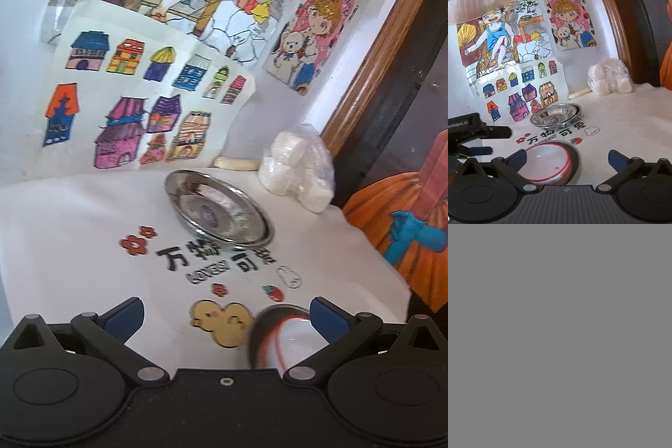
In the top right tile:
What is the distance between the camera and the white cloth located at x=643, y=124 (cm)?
Around 28.9 cm.
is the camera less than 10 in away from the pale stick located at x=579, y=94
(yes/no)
no
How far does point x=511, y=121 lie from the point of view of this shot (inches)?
Depth: 20.1 in.
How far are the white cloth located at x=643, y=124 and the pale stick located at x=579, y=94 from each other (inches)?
The distance is about 14.2 in.
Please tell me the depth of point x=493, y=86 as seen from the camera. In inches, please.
The camera is 17.6 in from point x=493, y=86.
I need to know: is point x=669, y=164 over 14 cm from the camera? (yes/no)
no
